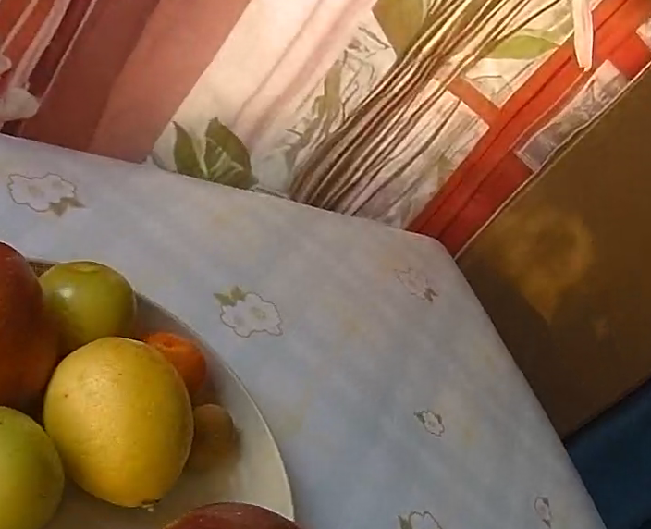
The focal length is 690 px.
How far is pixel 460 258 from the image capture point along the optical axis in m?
0.807

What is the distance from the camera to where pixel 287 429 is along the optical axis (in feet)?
1.138

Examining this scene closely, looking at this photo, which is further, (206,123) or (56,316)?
(206,123)

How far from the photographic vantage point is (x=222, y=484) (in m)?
0.285

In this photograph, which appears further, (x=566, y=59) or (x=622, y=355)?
(x=622, y=355)

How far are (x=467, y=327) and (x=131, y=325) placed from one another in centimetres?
35.2

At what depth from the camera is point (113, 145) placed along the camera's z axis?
552mm

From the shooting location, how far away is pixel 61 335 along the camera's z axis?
254mm

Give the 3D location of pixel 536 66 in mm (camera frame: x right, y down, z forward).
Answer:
(205, -195, 627)

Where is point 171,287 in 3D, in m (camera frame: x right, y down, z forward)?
(-0.083, 0.012, 0.370)

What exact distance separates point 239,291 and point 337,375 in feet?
0.249

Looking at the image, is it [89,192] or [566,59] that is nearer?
[89,192]

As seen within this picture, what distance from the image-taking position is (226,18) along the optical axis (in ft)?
1.632

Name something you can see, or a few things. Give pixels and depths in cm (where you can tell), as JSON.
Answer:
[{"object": "cream bowl", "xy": [275, 498]}, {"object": "lemon", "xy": [117, 433], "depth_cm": 21.9}]

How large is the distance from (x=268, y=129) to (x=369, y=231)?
125 mm

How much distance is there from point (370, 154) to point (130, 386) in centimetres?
46.1

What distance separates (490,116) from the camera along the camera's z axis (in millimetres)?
658

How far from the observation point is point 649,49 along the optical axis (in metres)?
0.640
